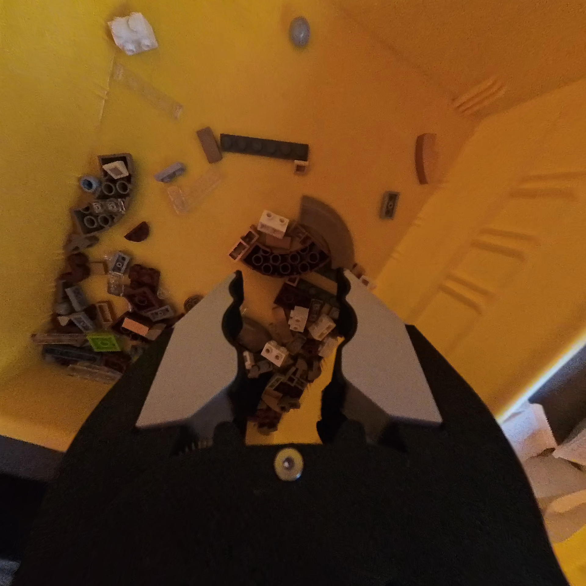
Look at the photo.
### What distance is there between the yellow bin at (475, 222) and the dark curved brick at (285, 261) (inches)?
About 3.8 inches.

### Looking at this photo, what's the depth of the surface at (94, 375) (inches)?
About 7.0 inches.

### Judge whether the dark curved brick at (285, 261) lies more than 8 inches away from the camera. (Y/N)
N.

